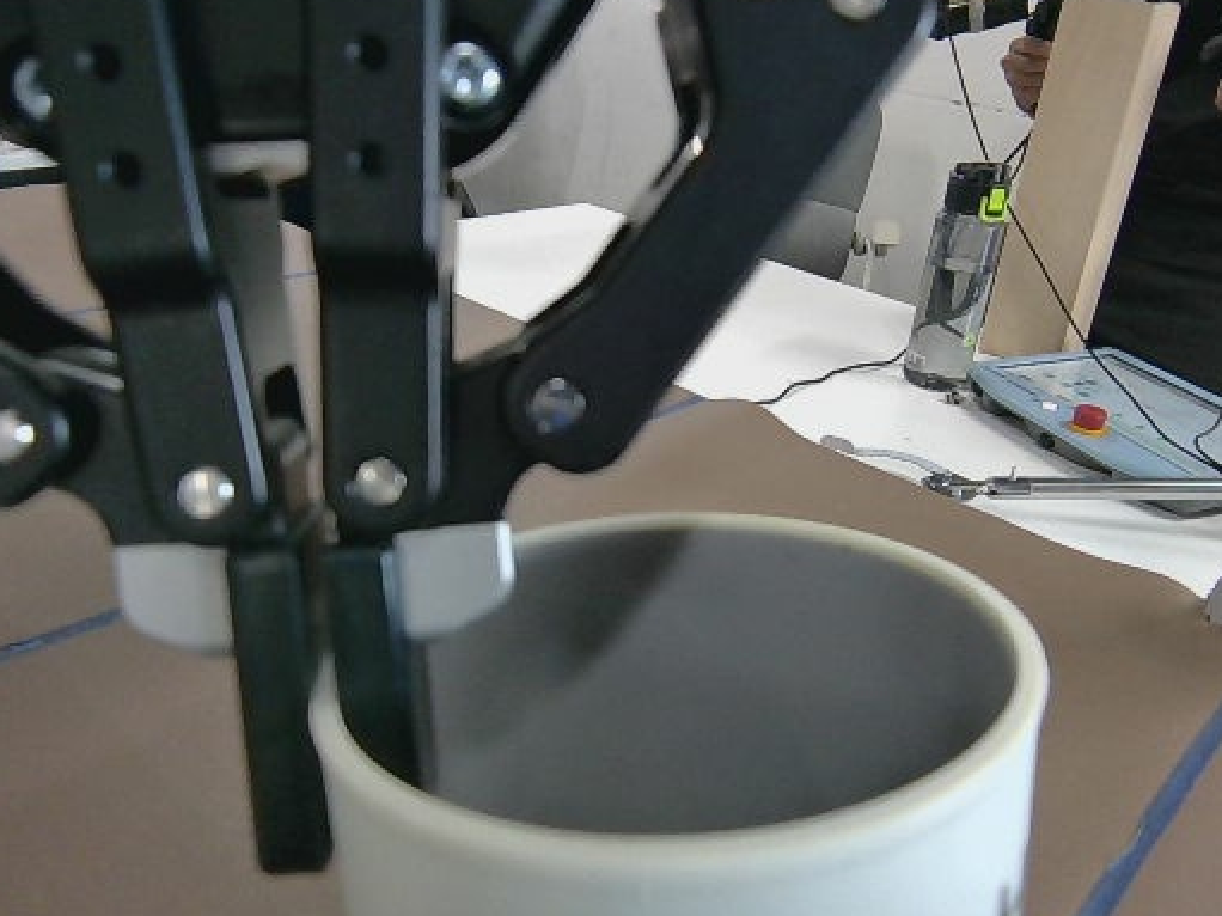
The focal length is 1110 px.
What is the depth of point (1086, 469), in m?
1.005
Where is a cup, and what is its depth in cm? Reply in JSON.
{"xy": [692, 895], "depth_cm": 9.6}
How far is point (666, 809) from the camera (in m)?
0.173
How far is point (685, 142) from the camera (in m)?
0.116
